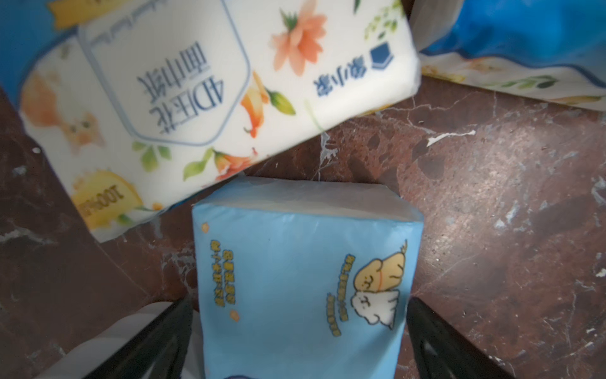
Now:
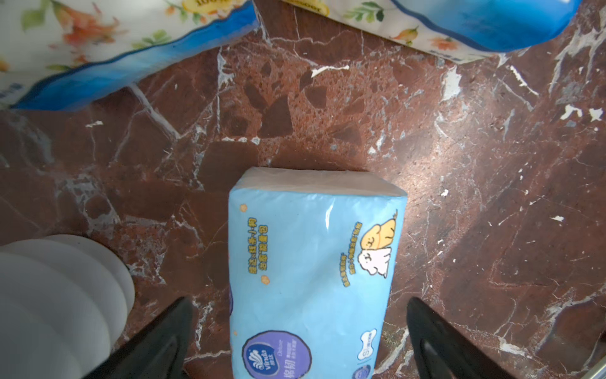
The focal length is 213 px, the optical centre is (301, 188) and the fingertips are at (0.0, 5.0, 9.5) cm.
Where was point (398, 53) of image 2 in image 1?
[544, 111]
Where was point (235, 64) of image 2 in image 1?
[340, 139]
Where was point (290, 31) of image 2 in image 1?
[405, 100]
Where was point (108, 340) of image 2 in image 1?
out of view
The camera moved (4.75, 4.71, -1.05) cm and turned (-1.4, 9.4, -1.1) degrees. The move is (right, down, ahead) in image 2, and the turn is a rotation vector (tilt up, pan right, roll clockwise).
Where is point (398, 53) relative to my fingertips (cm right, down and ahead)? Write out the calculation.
Same point in image 1: (544, 111)
Lens distortion: small
Corrected for the turn = (544, 111) rotated by (1.4, -9.4, 1.1) degrees = (478, 121)
Disparity in x = 478 - 398 = 80 px
Pixels from centre = 478 - 301 = 177 px
Depth = (focal length * move right - pixels from centre * move ahead) / disparity = (213 * 4.75 - 177 * (-1.05)) / 80 = (1011.75 - (-185.85)) / 80 = 1197.6 / 80 = 15.0 cm
Right of the camera ~ 6.9 cm
Down from the camera ~ -9.0 cm
Offset = (right, down, depth) - fingertips = (6.9, -9.0, 15.0) - (0.0, 5.0, 9.5) = (6.9, -14.0, 5.5) cm
Is that point where the fingertips would close? no
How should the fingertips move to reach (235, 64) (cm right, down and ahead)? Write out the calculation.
Same point in image 1: (340, 139)
Lens distortion: small
Corrected for the turn = (340, 139) rotated by (1.4, -9.4, 1.1) degrees = (306, 135)
Disparity in x = 306 - 235 = 71 px
Pixels from centre = 306 - 301 = 5 px
Depth = (focal length * move right - pixels from centre * move ahead) / disparity = (213 * 4.75 - 5 * (-1.05)) / 71 = (1011.75 - (-5.25)) / 71 = 1017 / 71 = 14.3 cm
Right of the camera ~ -4.5 cm
Down from the camera ~ -7.8 cm
Offset = (right, down, depth) - fingertips = (-4.5, -7.8, 14.3) - (0.0, 5.0, 9.5) = (-4.5, -12.8, 4.8) cm
Is that point where the fingertips would close? no
